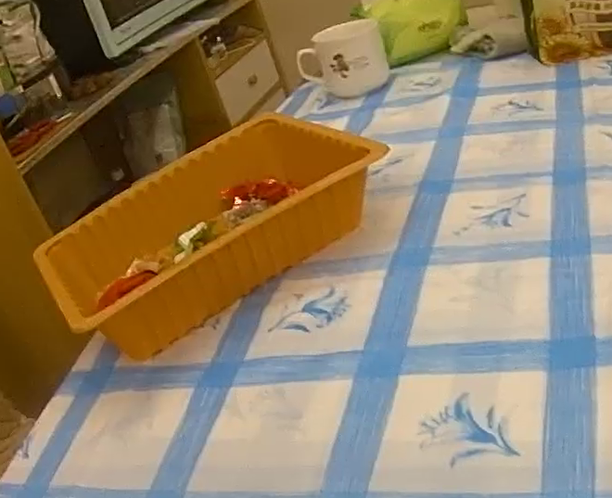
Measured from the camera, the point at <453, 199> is 574 millimetres away.
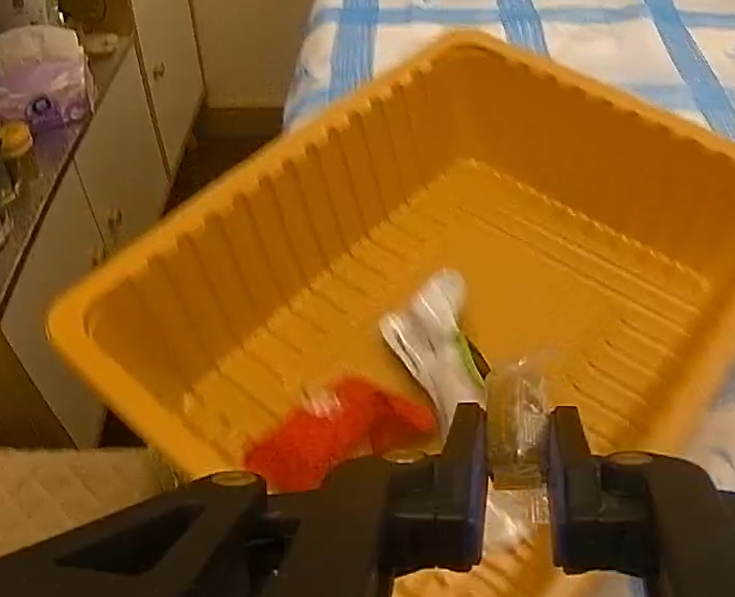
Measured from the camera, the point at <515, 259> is 383 millimetres away.
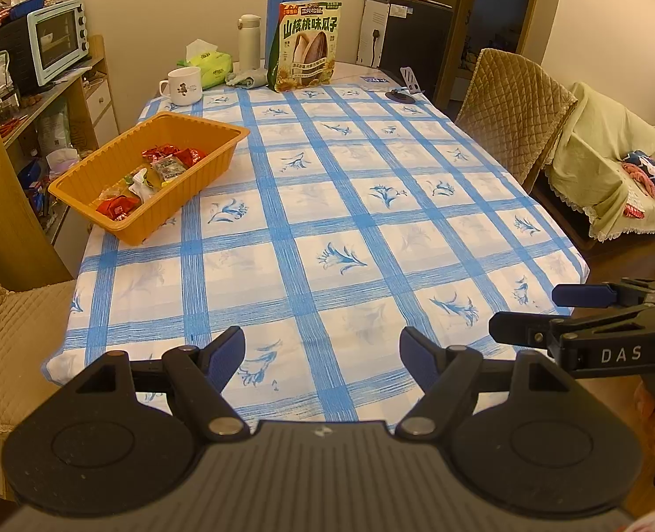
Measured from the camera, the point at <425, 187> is 536 millimetres away.
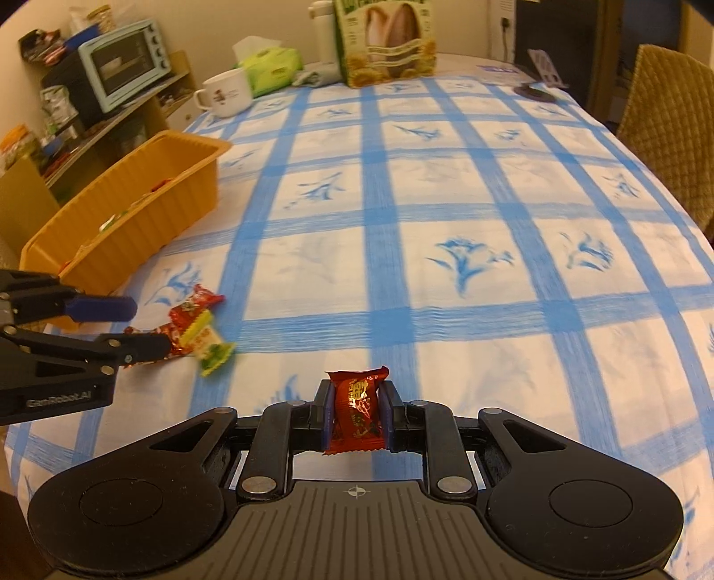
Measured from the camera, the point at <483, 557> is 38 millimetres away.
